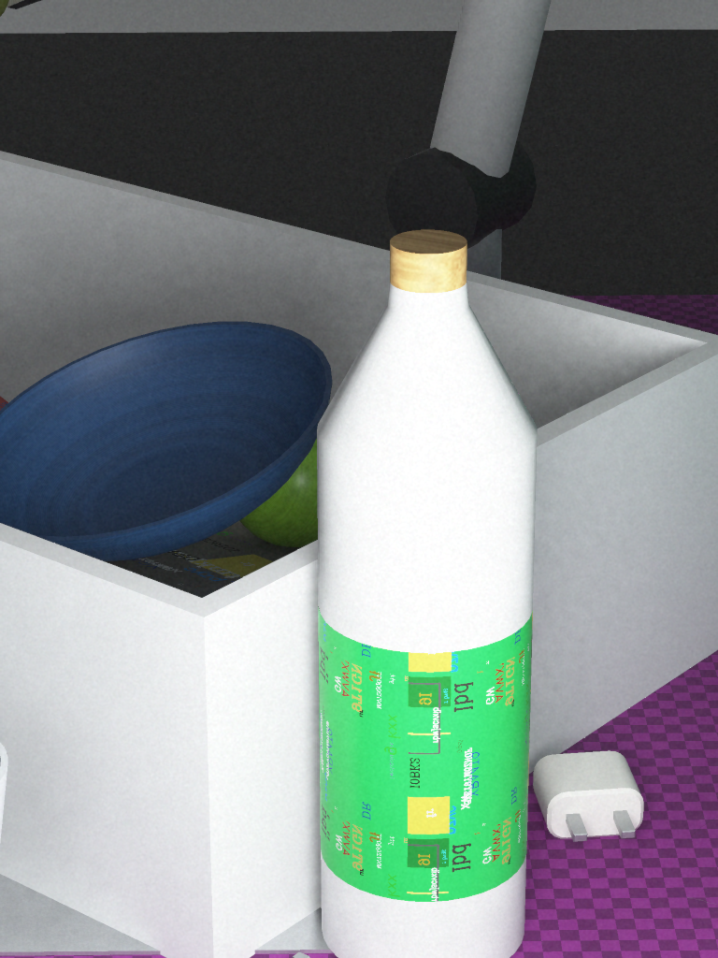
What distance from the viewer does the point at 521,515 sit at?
1.066 m

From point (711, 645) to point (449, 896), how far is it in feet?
1.115

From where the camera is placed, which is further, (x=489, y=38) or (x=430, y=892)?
(x=489, y=38)

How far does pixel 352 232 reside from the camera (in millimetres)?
4495

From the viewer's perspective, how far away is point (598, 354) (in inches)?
54.98

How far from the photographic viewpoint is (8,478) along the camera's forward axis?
1.314m

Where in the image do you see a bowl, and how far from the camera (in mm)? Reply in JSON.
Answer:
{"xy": [161, 437], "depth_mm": 1345}

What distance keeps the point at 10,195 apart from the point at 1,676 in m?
0.553

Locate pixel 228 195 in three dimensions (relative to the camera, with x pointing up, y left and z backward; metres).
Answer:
(0.490, 0.226, -4.682)

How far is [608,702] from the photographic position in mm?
1337

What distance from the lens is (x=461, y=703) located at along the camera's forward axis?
3.541 feet

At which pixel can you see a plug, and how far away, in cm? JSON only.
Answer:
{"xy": [588, 795], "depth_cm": 123.0}

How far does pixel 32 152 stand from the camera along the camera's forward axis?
4924 mm

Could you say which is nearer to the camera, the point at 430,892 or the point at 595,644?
the point at 430,892

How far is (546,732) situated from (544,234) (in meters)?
3.236

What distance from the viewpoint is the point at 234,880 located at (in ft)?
3.702

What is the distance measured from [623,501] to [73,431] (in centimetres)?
27.6

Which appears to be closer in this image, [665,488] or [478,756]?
[478,756]

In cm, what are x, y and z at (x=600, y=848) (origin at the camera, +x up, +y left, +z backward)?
(-16.8, -11.0, -123.2)
